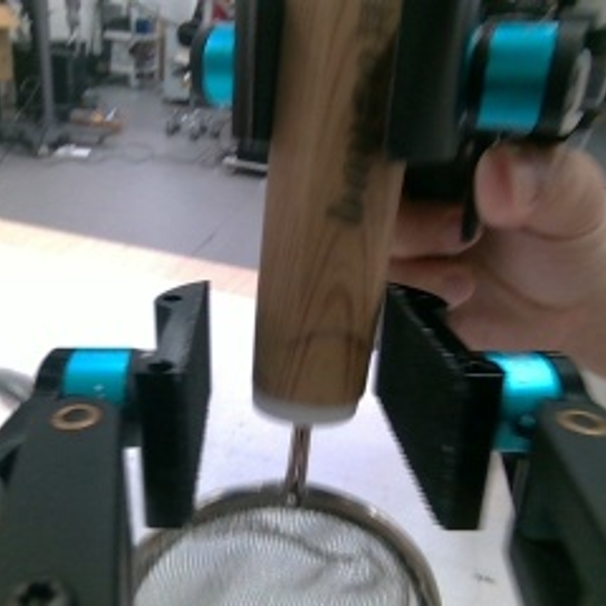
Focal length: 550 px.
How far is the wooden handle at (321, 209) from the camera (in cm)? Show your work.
True size ≈ 2.1 cm
Endpoints: (265, 204), (391, 216)
Size in the image = sqrt((391 - 265)^2 + (216 - 204)^2) = 127 px
Distance from the camera = focal length * true size / size in the image = 550 * 2.1 / 127 = 9.1 cm
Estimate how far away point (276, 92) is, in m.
0.087
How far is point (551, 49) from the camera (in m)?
0.102
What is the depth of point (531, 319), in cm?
21.3
